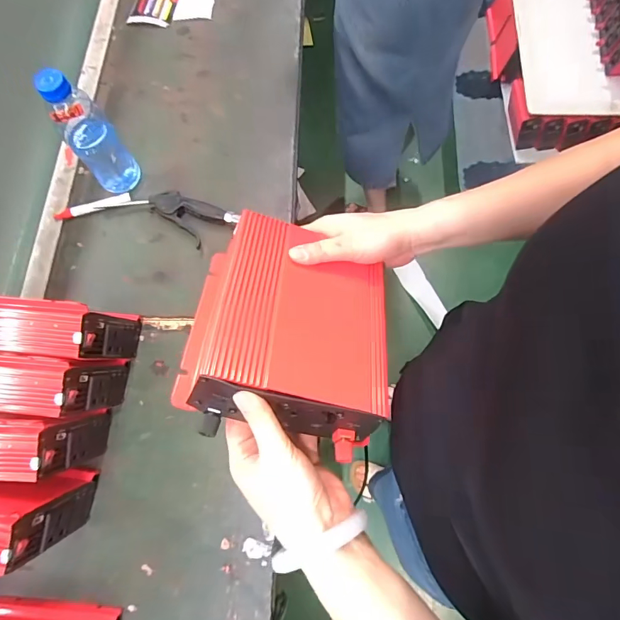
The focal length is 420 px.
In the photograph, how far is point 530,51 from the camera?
1.310 meters

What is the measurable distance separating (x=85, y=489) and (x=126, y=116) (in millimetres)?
618

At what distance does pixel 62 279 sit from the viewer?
26.82 inches

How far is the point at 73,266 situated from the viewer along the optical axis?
685 millimetres

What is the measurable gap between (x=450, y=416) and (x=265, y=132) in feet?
1.991

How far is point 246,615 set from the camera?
1.722 feet

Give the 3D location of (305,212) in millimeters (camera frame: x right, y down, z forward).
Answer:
(-14, -338, 1466)

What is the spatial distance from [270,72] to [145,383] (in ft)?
2.016

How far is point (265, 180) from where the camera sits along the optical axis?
2.359ft

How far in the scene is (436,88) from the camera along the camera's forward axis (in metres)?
1.047

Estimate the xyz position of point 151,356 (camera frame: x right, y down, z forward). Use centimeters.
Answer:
(-23.5, 7.0, 63.1)

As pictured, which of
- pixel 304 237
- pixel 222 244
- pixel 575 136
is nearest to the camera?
pixel 304 237

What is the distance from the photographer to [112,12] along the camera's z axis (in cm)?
82.4

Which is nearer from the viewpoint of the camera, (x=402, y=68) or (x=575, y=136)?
(x=402, y=68)

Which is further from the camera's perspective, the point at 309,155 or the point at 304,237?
the point at 309,155

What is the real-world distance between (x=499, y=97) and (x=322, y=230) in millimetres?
1438

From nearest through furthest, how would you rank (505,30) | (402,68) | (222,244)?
(222,244) → (402,68) → (505,30)

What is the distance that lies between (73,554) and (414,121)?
1147 mm

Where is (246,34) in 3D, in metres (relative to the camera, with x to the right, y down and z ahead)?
(-0.123, -0.530, 0.816)

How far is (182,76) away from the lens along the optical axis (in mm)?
799

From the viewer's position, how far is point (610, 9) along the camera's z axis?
129.2 cm

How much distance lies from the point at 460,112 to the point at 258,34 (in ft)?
3.207

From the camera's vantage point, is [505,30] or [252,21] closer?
[252,21]
